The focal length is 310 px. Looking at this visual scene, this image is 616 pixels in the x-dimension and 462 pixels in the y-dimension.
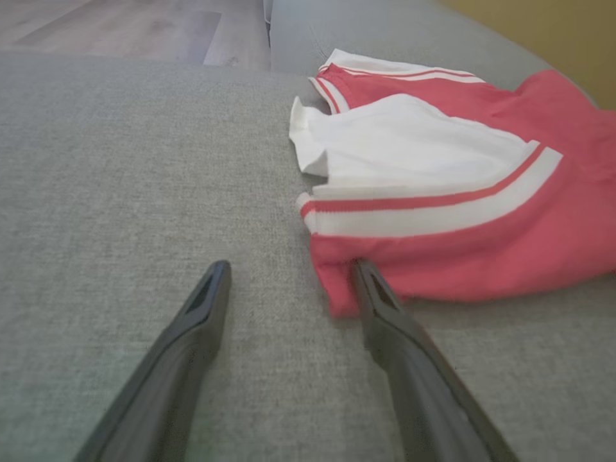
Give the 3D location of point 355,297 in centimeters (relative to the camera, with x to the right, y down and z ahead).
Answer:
(1.5, 2.1, 9.9)

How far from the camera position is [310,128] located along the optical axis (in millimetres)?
173

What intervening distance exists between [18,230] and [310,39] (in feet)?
1.861

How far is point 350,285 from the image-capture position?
10.3 cm

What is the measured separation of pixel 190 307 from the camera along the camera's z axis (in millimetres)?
78

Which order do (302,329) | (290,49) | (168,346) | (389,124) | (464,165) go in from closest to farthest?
(168,346) < (302,329) < (464,165) < (389,124) < (290,49)

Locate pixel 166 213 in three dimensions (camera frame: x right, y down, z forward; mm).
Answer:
(-54, -7, 116)

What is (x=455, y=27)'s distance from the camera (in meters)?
0.649

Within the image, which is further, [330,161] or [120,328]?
[330,161]

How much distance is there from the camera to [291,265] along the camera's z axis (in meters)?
0.109

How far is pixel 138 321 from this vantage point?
8.6 cm

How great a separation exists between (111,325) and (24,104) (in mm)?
156

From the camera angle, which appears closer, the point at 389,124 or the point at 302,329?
the point at 302,329

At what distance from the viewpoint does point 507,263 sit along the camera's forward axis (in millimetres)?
114

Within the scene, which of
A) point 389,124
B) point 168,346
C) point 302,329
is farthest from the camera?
point 389,124

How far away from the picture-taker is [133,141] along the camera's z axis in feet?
0.477

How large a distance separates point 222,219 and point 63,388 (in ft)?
0.231

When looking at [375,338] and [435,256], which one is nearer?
[375,338]

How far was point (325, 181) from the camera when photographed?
0.489 feet

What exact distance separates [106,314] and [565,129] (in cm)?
27.6

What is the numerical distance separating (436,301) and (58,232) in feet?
0.442

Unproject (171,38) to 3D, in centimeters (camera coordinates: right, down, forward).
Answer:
(-61.8, -87.6, 140.0)

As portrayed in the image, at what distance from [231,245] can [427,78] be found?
0.768 ft
